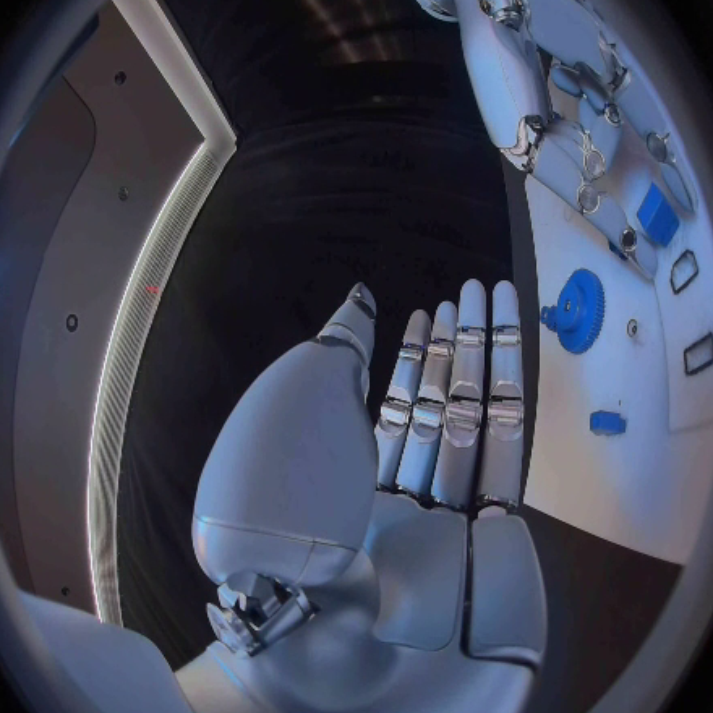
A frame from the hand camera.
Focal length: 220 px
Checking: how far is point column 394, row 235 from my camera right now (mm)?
638 mm

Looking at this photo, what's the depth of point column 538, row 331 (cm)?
20.9 cm

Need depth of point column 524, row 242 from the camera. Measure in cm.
25.1 cm

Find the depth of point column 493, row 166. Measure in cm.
62.3 cm

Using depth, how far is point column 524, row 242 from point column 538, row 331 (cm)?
12.0 cm

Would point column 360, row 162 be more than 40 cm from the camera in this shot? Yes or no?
yes

